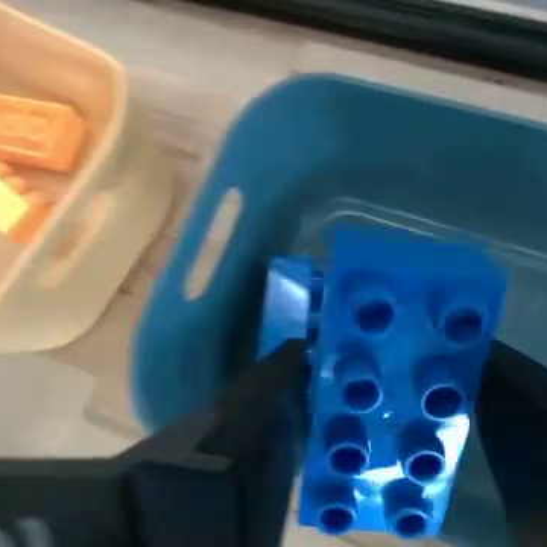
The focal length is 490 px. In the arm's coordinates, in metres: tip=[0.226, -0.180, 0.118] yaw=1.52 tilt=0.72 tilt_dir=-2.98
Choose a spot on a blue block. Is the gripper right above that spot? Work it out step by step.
Blue block: at (392, 379)
Going straight down, the gripper lands at: (389, 358)
Gap right in the image ≈ 0.002 m
Gap up in the image ≈ -0.007 m
Image right, in the arm's axes = (cos(yaw), sin(yaw)) = (cos(1.52), sin(1.52)) = (0.051, 0.999)
Image up, in the arm's axes = (-sin(yaw), cos(yaw)) = (-0.999, 0.051)
Move = gap right × image right + gap up × image up = 0.002 × (0.051, 0.999) + (-0.007) × (-0.999, 0.051) = (0.007, 0.002) m
Target = tip + move = (0.226, -0.180) + (0.007, 0.002) = (0.233, -0.178) m
Length of the move = √(0.007² + 0.002²) = 0.007 m
Lined up (within 0.02 m)? 0.007 < 0.02, so yes
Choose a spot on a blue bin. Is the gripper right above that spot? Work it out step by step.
Blue bin: at (517, 145)
Going straight down, the gripper lands at: (389, 358)
Gap right in the image ≈ 0.046 m
Gap up in the image ≈ 0.089 m
Image right, in the arm's axes = (cos(yaw), sin(yaw)) = (cos(1.52), sin(1.52)) = (0.051, 0.999)
Image up, in the arm's axes = (-sin(yaw), cos(yaw)) = (-0.999, 0.051)
Move = gap right × image right + gap up × image up = 0.046 × (0.051, 0.999) + 0.089 × (-0.999, 0.051) = (-0.087, 0.050) m
Target = tip + move = (0.226, -0.180) + (-0.087, 0.050) = (0.139, -0.130) m
Length of the move = √((-0.087)² + 0.050²) = 0.100 m
Lined up (within 0.02 m)? 0.100 ≥ 0.02, so no
